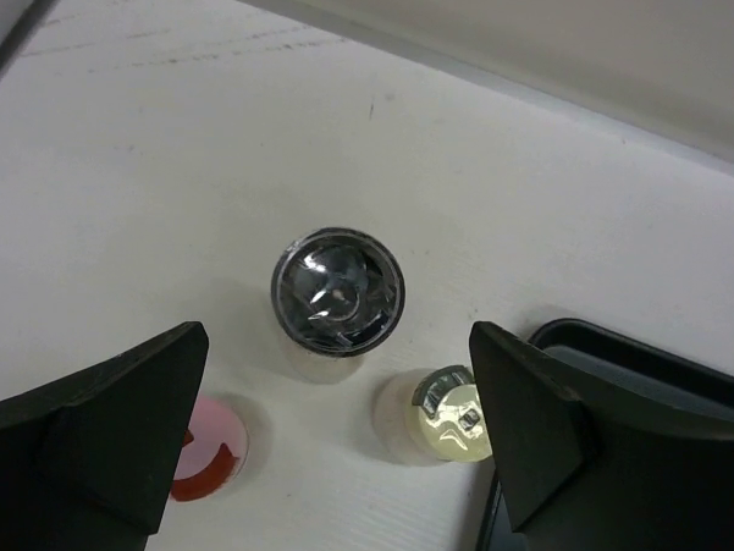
**camera to the surface at [716, 453] distance pls
In cm, please.**
That's 4.9 cm.

**Which lies at a shorter distance from the camera: the surface at [523, 446] or the surface at [103, 356]?**
I'd say the surface at [523, 446].

**Let me know the depth of the surface at [694, 213]. In cm, please.**
The camera is 42.0 cm from the surface at [694, 213].

**The surface at [112, 60] — depth in cm?**
The camera is 39.7 cm from the surface at [112, 60].

**Checking: how far is the surface at [421, 281] from my camera right now in cm?**
That's 36.9 cm.

**Let me check the distance from the surface at [112, 60] to the surface at [694, 213]. In cm, please.**
Around 51.8 cm.

